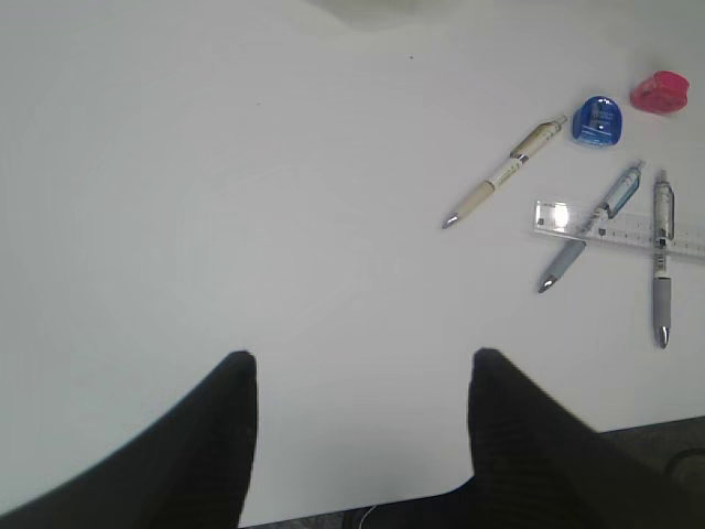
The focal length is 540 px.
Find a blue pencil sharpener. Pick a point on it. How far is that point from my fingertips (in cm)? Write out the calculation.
Where the fingertips would meet: at (363, 390), depth: about 12.0 cm
Blue pencil sharpener: at (598, 119), depth: about 46.1 cm
Forward = object depth - fingertip depth = 46.1 - 12.0 = 34.1 cm
Right of the fingertips: about 20.5 cm
Down from the fingertips: about -13.9 cm
Total distance = sqrt(forward^2 + right^2 + down^2) = sqrt(34.1^2 + 20.5^2 + (-13.9)^2) = 42.1 cm
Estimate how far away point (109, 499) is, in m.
0.067
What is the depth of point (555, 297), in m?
0.437
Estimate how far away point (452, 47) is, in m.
0.488
